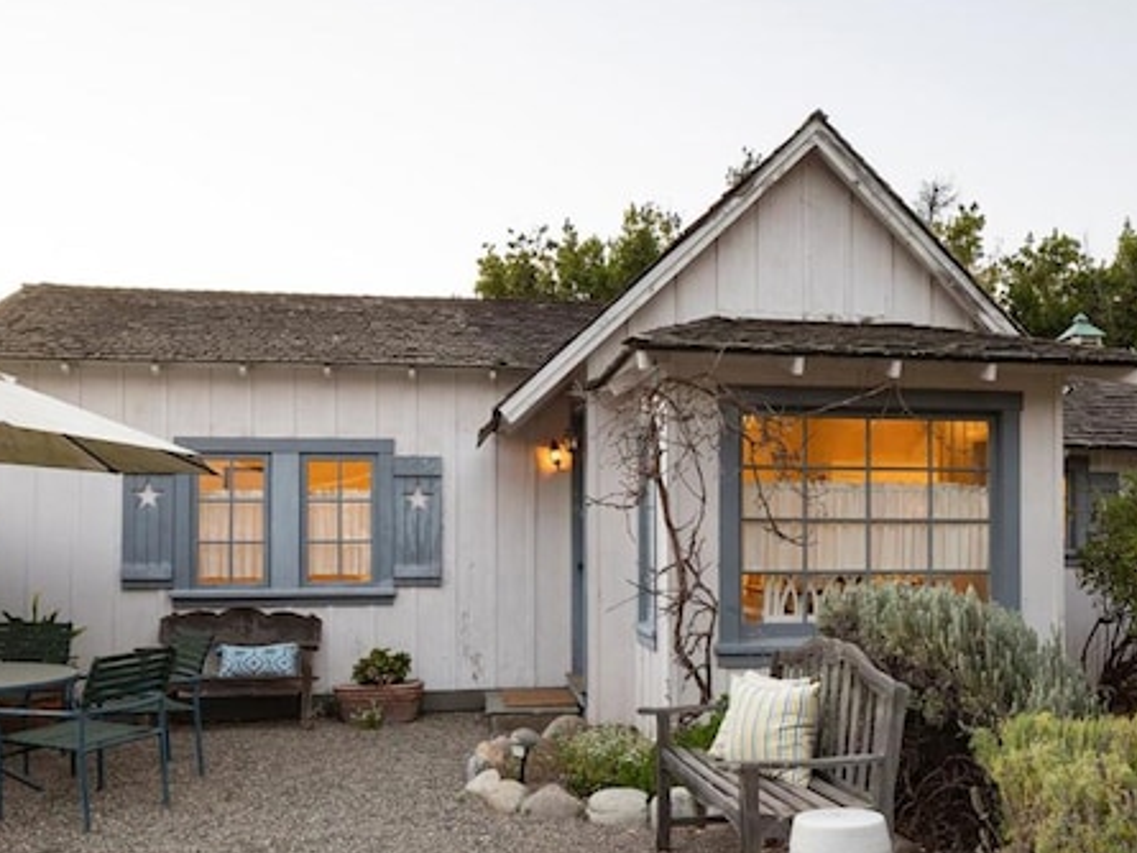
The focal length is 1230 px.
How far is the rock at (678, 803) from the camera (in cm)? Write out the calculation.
Edge pixels: (648, 807), (703, 807)
True size ≈ 32.0 cm
Apparent size = 703 - 648 = 55 px
Distance = focal length · true size / apparent size = 1230 · 32.0 / 55 = 715.6 cm
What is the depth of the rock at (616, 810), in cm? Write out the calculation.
Edge pixels: (585, 807), (648, 807)
True size ≈ 37.7 cm
Apparent size = 648 - 585 = 63 px
Distance = focal length · true size / apparent size = 1230 · 37.7 / 63 = 736.0 cm
